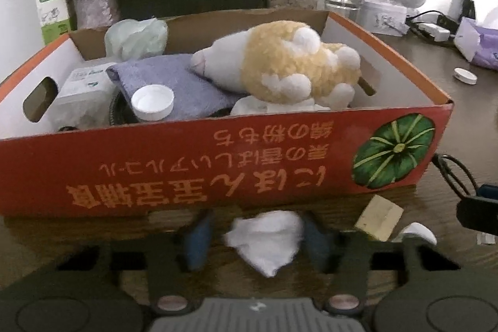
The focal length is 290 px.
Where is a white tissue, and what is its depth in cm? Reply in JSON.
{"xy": [266, 241], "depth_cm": 14.3}
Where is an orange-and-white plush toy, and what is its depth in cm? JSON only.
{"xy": [280, 62], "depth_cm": 18.3}
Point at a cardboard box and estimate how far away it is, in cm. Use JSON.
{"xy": [266, 159], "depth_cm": 15.3}
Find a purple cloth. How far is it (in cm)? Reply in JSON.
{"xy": [197, 97], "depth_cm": 21.8}
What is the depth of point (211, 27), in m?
0.320
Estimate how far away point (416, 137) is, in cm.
16.3
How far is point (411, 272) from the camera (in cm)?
6.8
